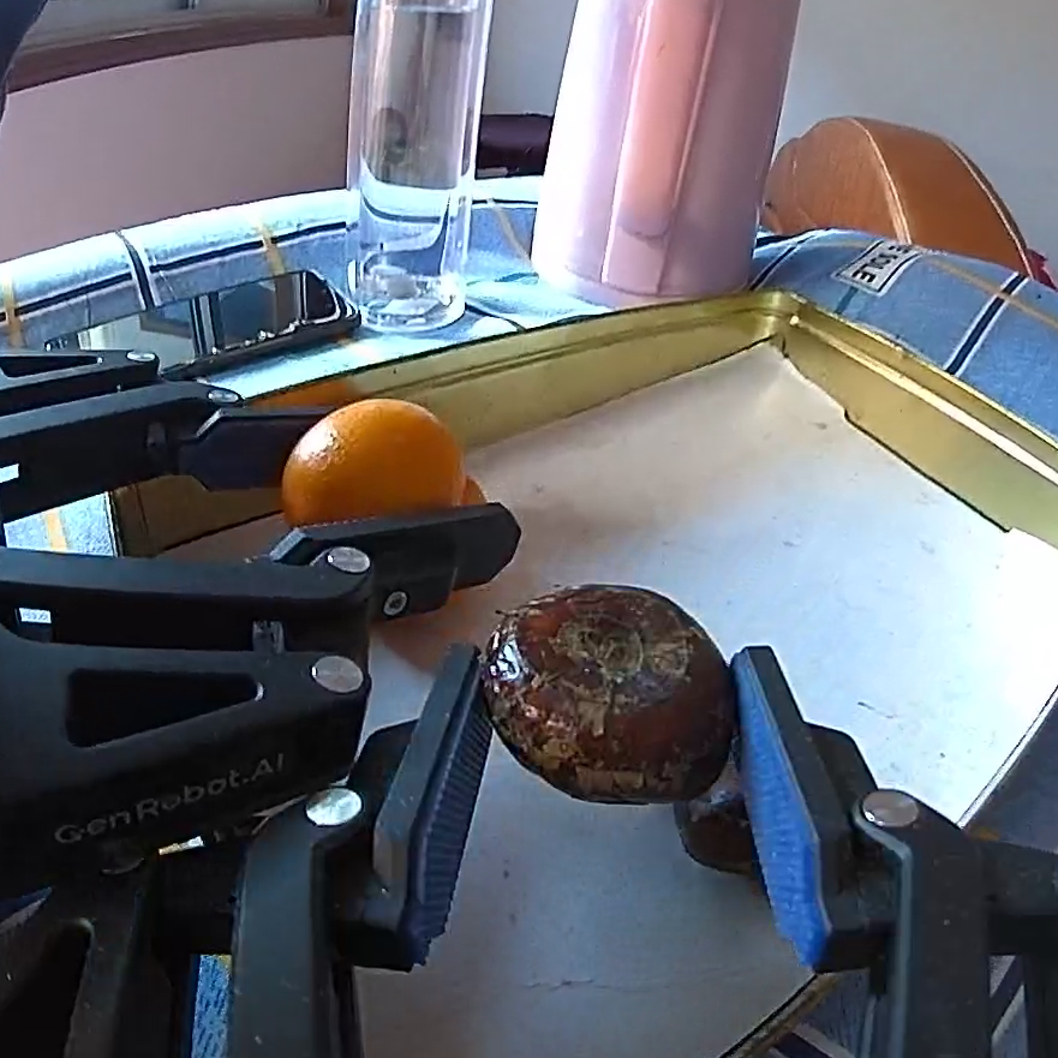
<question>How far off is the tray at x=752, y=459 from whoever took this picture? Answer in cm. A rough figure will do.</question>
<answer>28 cm</answer>
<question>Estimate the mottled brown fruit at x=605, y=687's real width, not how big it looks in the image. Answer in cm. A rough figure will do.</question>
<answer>4 cm</answer>
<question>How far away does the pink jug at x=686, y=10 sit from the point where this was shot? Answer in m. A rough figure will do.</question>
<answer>0.27 m</answer>
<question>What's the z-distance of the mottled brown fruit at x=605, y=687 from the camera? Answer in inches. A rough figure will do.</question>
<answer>4 in</answer>
